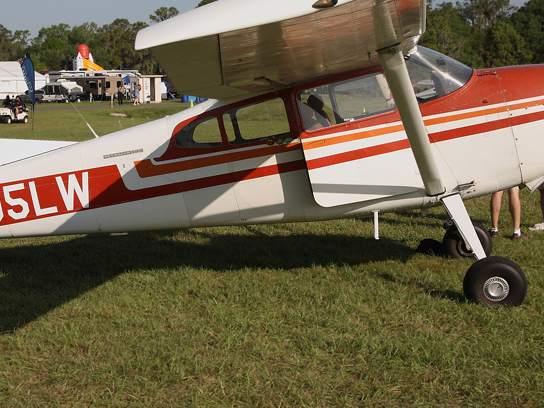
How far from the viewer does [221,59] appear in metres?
3.98

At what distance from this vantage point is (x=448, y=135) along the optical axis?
5468 mm

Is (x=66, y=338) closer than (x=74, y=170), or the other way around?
(x=66, y=338)

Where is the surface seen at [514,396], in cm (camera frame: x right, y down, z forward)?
(156, 124, 389)

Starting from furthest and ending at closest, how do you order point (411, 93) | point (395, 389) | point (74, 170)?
point (74, 170), point (411, 93), point (395, 389)

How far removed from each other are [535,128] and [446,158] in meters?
0.89

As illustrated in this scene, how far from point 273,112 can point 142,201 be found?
66.3 inches

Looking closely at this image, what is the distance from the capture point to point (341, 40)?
4.34 metres

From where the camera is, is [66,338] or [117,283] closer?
[66,338]

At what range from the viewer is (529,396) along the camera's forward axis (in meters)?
3.88

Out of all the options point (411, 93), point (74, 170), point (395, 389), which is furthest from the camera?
point (74, 170)

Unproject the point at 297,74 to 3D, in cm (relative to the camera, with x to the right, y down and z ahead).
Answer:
(23, -124, 510)

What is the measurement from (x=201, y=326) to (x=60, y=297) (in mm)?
1703

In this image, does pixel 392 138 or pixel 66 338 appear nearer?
pixel 66 338

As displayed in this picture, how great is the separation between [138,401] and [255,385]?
2.69 feet

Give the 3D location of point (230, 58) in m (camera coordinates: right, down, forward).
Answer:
(-0.32, -1.12, 4.08)

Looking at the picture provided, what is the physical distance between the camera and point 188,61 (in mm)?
3686

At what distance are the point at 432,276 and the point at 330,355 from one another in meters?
2.09

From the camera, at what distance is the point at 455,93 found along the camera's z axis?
5530 mm

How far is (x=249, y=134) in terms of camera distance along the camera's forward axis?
5573 mm

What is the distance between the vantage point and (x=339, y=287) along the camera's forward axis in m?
5.68

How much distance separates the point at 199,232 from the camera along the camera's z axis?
27.1 ft

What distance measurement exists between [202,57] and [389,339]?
2677 millimetres
